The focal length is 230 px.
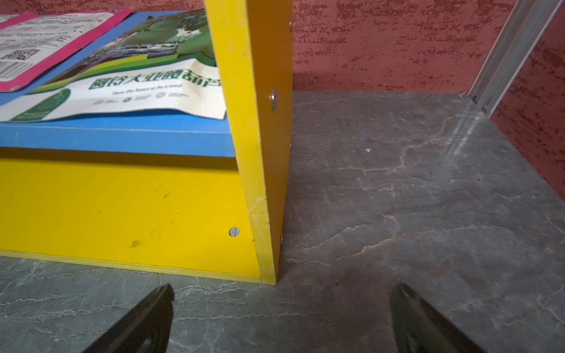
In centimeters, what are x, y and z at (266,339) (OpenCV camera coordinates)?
(-1.2, 10.8, 16.7)

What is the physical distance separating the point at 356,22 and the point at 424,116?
0.172 meters

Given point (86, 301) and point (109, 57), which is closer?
point (109, 57)

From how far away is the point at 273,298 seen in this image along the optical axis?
0.185m

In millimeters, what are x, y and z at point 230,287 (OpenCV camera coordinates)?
(-43, 85, 191)

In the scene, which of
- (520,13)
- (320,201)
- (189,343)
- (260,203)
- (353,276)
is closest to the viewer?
(260,203)

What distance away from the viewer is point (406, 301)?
85 mm

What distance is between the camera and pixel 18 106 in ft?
0.352

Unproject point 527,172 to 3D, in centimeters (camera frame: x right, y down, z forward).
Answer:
(27.8, -0.4, 26.7)

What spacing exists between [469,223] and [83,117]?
30.3cm

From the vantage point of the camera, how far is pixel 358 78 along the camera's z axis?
1.370 ft

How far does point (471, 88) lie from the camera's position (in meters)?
0.412

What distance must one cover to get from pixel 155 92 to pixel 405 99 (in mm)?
391

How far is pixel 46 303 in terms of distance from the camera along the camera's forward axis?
186 mm

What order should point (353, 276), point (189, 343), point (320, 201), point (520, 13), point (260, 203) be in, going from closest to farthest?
point (260, 203)
point (189, 343)
point (353, 276)
point (320, 201)
point (520, 13)

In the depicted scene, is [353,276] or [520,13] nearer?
[353,276]

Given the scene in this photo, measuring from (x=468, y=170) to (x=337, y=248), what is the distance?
191 millimetres

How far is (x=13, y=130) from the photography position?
0.099 m

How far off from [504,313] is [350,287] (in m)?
0.109

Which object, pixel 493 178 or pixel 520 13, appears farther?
pixel 520 13

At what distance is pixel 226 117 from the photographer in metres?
0.097

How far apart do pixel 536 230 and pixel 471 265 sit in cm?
8.1

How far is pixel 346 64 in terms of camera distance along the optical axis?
0.401 m
